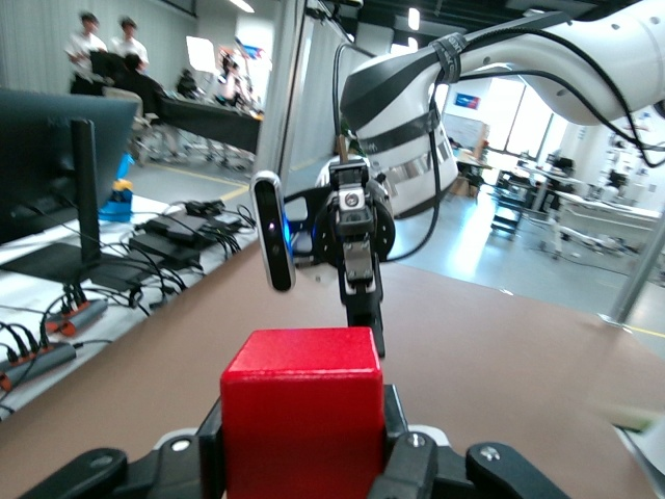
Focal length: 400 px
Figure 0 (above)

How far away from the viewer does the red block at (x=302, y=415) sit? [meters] 0.124
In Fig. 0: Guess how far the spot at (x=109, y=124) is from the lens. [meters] 1.015
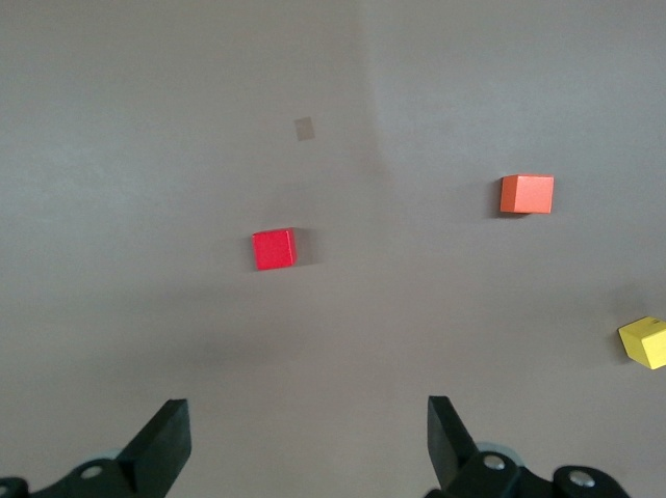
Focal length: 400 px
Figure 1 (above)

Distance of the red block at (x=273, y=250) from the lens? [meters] 0.539
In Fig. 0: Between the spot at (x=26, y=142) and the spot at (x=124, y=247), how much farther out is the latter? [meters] 0.263
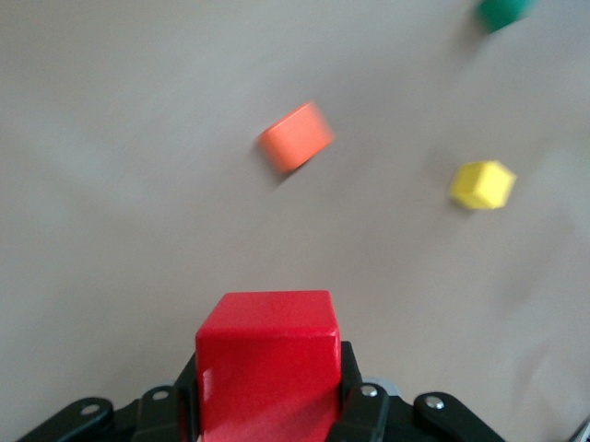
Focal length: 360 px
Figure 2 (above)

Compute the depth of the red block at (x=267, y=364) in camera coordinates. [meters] 0.123
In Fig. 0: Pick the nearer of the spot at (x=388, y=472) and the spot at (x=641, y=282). spot at (x=388, y=472)
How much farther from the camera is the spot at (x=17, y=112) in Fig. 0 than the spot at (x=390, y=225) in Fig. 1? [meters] 0.170
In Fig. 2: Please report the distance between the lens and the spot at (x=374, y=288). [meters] 0.470
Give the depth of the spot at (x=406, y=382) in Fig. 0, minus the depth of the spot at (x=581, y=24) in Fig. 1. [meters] 0.245
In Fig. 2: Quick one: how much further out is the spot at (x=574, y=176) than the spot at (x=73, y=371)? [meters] 0.274
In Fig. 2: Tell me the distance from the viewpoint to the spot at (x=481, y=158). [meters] 0.533
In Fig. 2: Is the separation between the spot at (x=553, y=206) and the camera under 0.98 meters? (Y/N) Y
